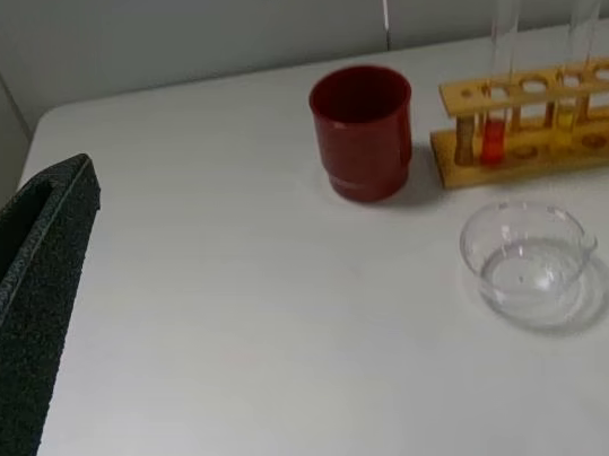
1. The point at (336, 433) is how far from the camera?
479 mm or so.
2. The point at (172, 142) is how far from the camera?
708 mm or so.
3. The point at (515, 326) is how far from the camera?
510 mm or so.
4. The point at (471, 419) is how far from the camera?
469 mm or so.
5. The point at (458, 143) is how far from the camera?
590 mm or so.
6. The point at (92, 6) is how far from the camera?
713 mm or so.
